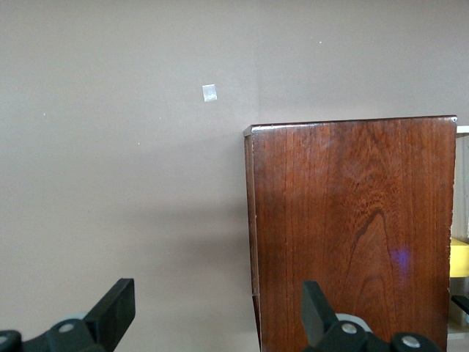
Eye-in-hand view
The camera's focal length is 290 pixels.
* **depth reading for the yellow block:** 41.9 centimetres
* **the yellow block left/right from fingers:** Right by 33.9 centimetres
